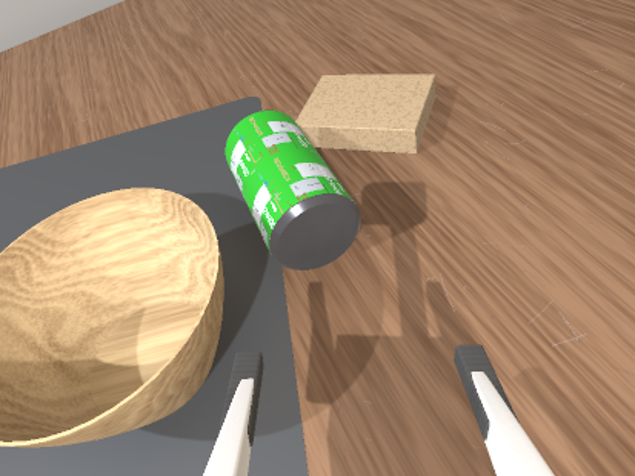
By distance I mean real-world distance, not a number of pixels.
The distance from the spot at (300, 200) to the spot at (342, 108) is 160 mm.
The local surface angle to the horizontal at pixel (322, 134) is 88°.
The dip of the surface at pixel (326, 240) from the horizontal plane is 90°.
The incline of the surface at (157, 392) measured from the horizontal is 73°.
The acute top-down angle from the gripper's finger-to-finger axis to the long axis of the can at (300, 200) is 68°.
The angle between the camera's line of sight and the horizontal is 48°.
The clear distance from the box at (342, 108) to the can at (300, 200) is 20 mm.
